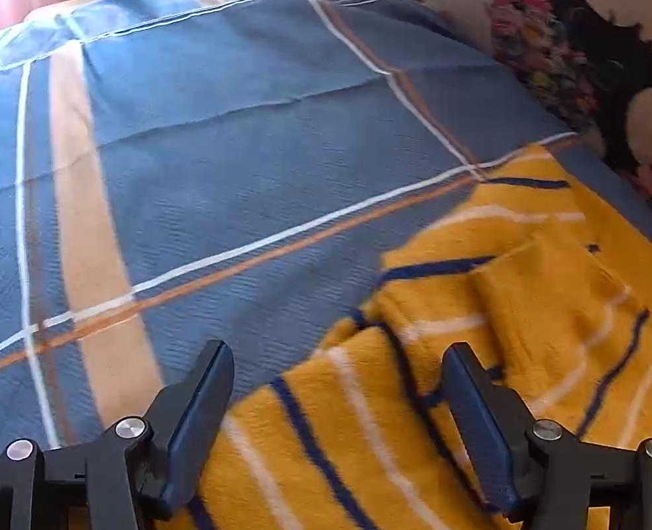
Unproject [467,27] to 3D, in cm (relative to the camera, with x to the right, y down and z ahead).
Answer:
(12.7, -21.2, 30.2)

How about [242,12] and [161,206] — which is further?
[242,12]

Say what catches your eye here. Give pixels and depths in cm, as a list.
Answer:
- yellow striped sweater [406,495]: 10.7 cm

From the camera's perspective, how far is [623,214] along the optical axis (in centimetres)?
23.1

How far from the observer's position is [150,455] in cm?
7.2

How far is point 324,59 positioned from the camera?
0.256m

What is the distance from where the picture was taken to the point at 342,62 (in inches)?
10.12

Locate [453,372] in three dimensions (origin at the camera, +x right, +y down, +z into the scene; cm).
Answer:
(3.5, 3.0, 10.5)

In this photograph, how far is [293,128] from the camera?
0.212 metres

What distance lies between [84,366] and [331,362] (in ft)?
0.282

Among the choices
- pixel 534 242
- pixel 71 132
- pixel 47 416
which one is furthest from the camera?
pixel 71 132

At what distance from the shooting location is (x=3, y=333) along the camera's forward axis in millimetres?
117

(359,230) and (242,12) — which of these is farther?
(242,12)

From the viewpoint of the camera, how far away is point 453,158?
0.225 m

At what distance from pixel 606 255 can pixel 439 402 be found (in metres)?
0.150

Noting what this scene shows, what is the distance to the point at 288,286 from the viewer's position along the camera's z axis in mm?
157

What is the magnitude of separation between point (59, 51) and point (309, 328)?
271 mm

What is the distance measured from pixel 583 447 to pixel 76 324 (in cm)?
15.9
